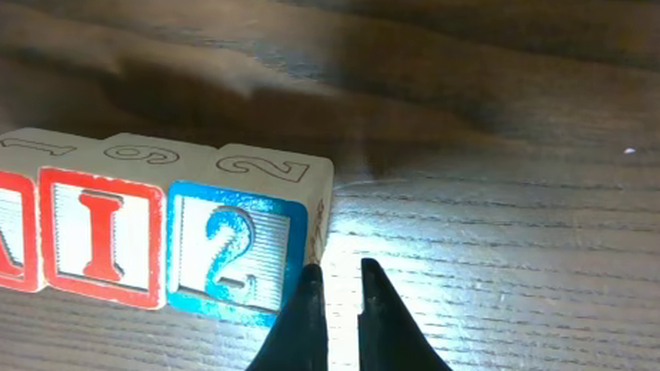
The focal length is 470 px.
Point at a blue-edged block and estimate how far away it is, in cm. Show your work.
Position in the image: (236, 230)
Edges: (168, 242), (300, 268)
Apparent size = √((300 − 168)² + (268 − 242)²) = 135 px
Physical size ≈ 2.8 cm
Depth = focal length × physical size / apparent size = 470 × 2.8 / 135 = 9.7 cm
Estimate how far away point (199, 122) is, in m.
0.121
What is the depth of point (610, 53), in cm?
10.2
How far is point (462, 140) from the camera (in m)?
0.111
